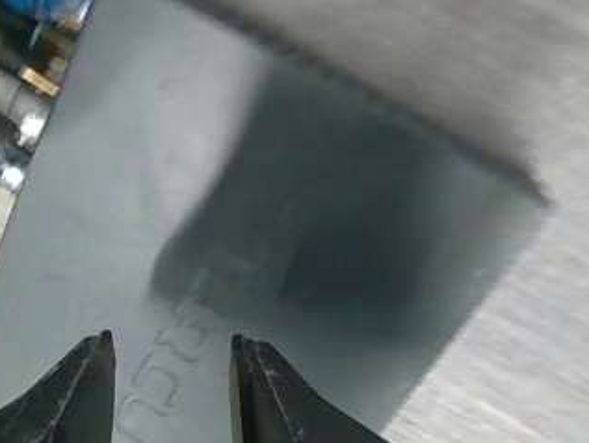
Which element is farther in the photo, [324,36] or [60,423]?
[324,36]

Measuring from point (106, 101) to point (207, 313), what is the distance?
5.1cm

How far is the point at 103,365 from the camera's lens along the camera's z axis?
0.126 meters

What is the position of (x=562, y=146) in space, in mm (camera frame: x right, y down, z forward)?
(57, -16, 167)

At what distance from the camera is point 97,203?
0.518ft

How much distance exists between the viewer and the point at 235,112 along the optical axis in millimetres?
148

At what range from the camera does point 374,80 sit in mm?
168

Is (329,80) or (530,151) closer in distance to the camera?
(329,80)

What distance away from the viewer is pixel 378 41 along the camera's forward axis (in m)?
0.165

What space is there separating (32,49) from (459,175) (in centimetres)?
9.5

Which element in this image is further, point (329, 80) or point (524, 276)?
point (524, 276)

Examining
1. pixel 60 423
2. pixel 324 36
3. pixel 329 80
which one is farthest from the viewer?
pixel 324 36

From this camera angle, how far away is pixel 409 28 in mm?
164

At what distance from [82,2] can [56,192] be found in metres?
0.042

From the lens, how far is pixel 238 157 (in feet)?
0.492

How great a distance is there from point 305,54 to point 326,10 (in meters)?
0.010

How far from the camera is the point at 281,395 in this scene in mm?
107

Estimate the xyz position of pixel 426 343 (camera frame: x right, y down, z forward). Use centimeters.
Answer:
(2.7, 2.5, 15.5)

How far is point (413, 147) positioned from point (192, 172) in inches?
1.76

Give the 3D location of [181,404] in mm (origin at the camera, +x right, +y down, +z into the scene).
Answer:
(-27, 44, 170)

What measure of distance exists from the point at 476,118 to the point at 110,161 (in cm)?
8.0

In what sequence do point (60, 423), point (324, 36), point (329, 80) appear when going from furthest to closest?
point (324, 36) → point (329, 80) → point (60, 423)

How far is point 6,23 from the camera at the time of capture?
0.158 meters
